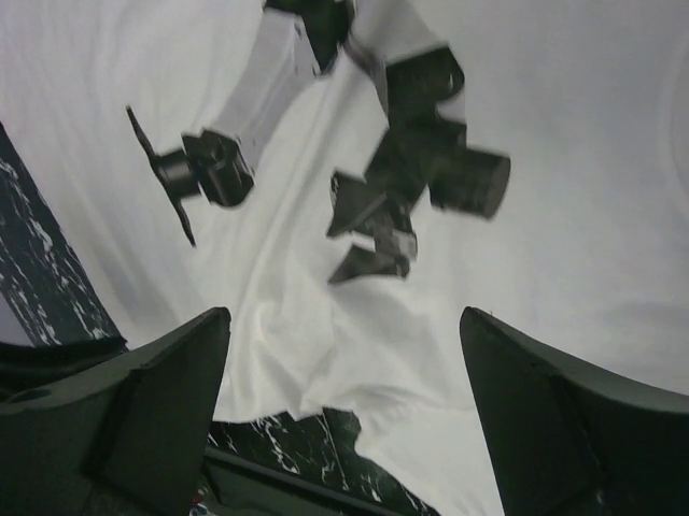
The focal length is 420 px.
Can you tell how far the surface at [284, 362] is from the camera? -> 37.4 centimetres
Is the surface at [343, 166] farther from the camera than the surface at [90, 493]? Reply YES or NO. -> YES
For this image, determine the depth of the surface at [647, 44]. -> 16.5 centimetres
Of the surface at [374, 357] and the surface at [383, 18], which lies nearer to the camera? -> The surface at [383, 18]
What depth would a depth sensor at the camera report for the surface at [609, 124]? -> 18.2 centimetres
